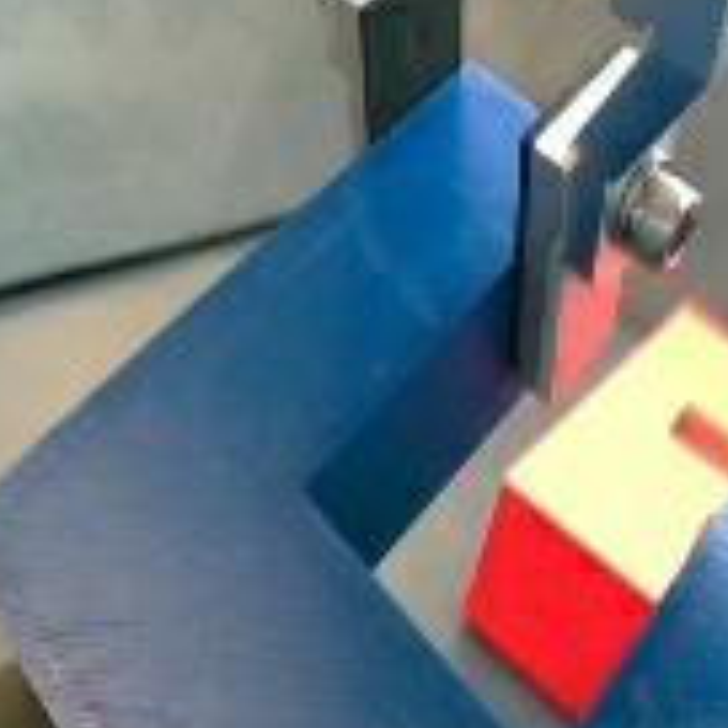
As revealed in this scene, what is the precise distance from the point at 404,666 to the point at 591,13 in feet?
1.765

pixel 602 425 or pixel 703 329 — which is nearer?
pixel 602 425

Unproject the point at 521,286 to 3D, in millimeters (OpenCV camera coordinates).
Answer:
(25, -9, 133)

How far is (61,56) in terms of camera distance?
1.409ft

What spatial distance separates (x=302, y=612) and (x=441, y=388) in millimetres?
37

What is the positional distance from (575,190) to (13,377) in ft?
0.944

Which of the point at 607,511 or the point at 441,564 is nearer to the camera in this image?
the point at 607,511

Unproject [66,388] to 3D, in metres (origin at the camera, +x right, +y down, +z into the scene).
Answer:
(-0.121, 0.008, 0.354)

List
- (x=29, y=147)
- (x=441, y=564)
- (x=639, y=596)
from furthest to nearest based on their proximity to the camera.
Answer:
(x=29, y=147) > (x=441, y=564) > (x=639, y=596)

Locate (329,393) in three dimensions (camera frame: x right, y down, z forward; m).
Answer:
(-0.005, 0.003, 0.124)

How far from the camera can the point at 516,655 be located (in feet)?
0.998

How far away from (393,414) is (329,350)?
0.012 meters

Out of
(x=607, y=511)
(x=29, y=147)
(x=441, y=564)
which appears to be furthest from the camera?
(x=29, y=147)

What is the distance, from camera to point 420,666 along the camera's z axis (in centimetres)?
10.1

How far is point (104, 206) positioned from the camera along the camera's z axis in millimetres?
427

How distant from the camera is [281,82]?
1.777 ft

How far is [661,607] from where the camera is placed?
0.102 m

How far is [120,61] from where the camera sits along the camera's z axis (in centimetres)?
45.5

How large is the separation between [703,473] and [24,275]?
0.304 meters

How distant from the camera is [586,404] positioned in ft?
1.149

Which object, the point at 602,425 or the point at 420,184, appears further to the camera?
the point at 602,425

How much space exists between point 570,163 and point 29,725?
192 mm

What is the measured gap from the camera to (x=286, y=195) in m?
0.524
